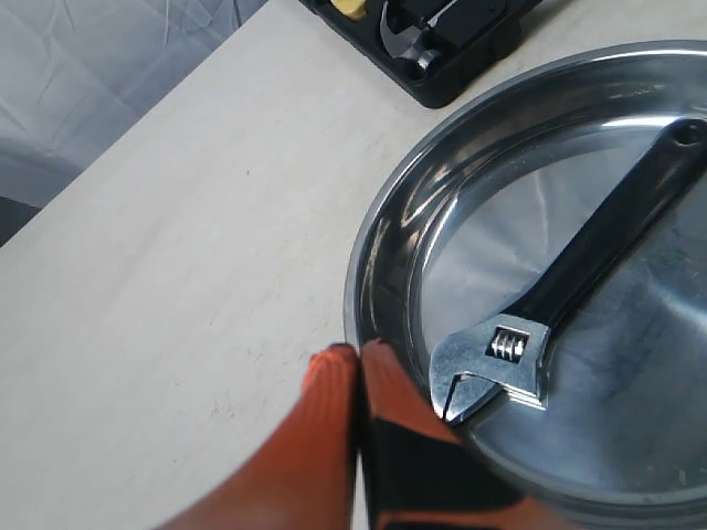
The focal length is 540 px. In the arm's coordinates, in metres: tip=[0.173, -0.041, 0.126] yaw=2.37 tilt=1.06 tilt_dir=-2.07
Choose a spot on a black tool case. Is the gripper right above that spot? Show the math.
Black tool case: at (477, 33)
Where the gripper would land: (509, 508)
Offset right in the image ≈ 0.032 m, after correcting for the viewing angle (in raw pixels, the point is left of the landing spot)
Offset up in the image ≈ 0.273 m
Image right, in the arm's axes = (cos(yaw), sin(yaw)) = (cos(2.37), sin(2.37)) = (-0.717, 0.697)
Image up, in the arm's axes = (-sin(yaw), cos(yaw)) = (-0.697, -0.717)
Move = offset right × image right + offset up × image up = 0.032 × (-0.717, 0.697) + 0.273 × (-0.697, -0.717) = (-0.213, -0.173) m
New position = tip + move = (0.173, -0.041) + (-0.213, -0.173) = (-0.040, -0.214) m
Length of the move = √((-0.213)² + (-0.173)²) = 0.274 m
Lined up (within 0.02 m)? 0.274 ≥ 0.02, so no
